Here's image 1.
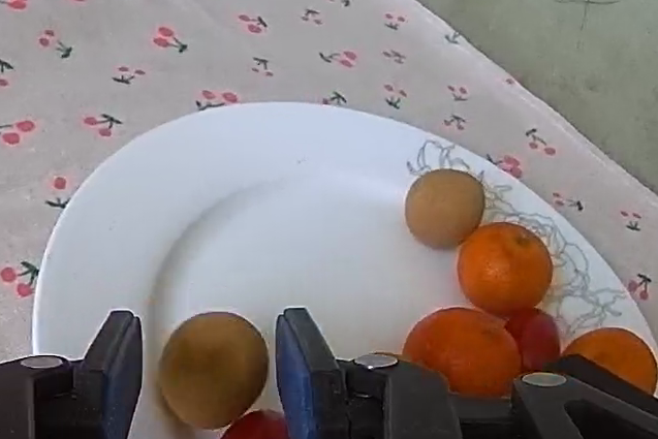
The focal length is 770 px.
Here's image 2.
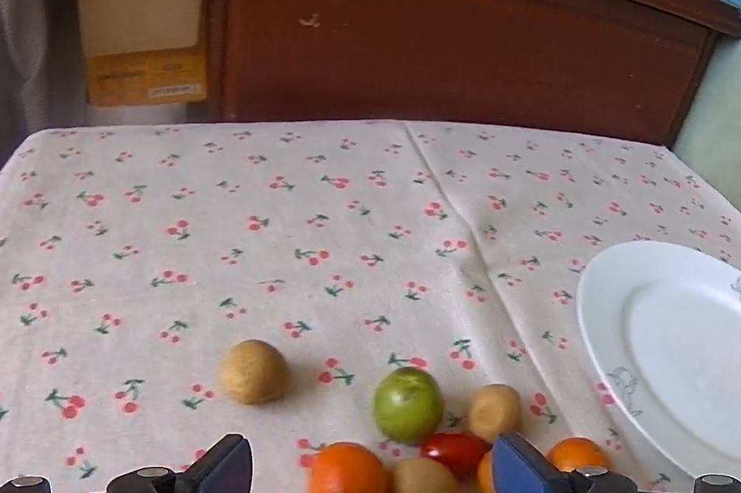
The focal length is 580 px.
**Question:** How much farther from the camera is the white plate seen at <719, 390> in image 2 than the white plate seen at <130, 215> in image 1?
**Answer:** 6.2 cm

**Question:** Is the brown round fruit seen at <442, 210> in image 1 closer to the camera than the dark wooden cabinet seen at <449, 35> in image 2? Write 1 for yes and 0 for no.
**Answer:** 1

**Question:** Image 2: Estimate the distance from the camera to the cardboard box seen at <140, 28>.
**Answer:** 46.9 cm

